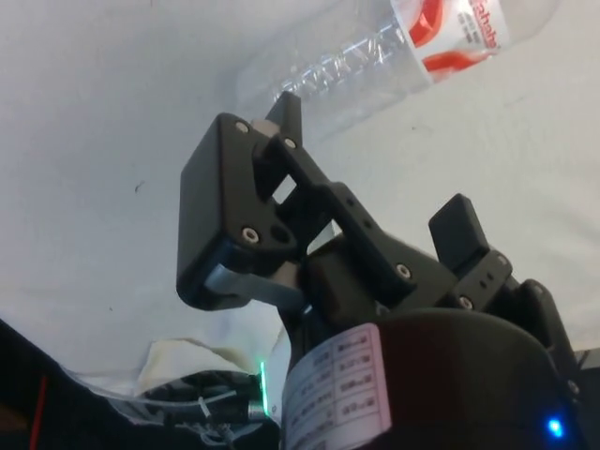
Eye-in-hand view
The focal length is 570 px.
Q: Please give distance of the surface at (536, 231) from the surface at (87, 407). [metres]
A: About 0.806 metres.
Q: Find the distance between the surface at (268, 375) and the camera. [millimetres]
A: 650 millimetres from the camera.
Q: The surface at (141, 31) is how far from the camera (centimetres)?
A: It's about 35.6 centimetres away.
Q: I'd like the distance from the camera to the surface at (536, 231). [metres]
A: Its depth is about 0.561 metres.
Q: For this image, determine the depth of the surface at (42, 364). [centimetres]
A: The surface at (42, 364) sits about 103.5 centimetres away.
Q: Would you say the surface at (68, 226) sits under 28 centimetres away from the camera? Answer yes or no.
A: No.
